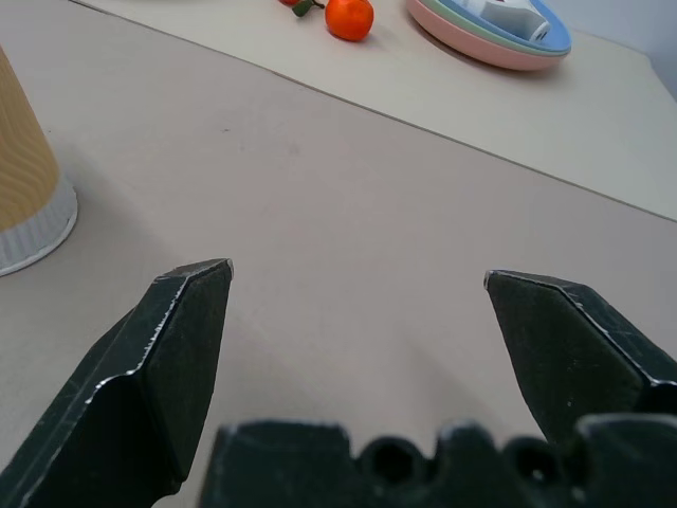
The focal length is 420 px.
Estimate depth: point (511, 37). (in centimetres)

39.2 centimeters.

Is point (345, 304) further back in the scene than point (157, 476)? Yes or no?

Yes.

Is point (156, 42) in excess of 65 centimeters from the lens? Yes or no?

No.

